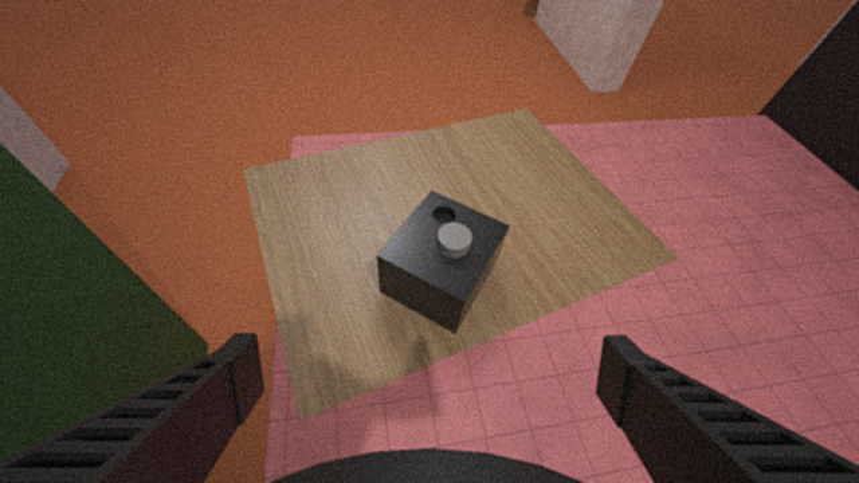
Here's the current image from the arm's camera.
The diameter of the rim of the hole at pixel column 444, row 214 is 2.3 centimeters.
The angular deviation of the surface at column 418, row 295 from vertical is 0°.
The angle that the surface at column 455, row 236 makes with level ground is 0°.
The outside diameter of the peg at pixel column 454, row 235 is 3.0 centimeters.
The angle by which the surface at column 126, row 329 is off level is 90°.
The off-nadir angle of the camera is 38°.
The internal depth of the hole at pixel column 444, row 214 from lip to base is 1.1 centimeters.
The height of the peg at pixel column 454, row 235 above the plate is 1.3 centimeters.
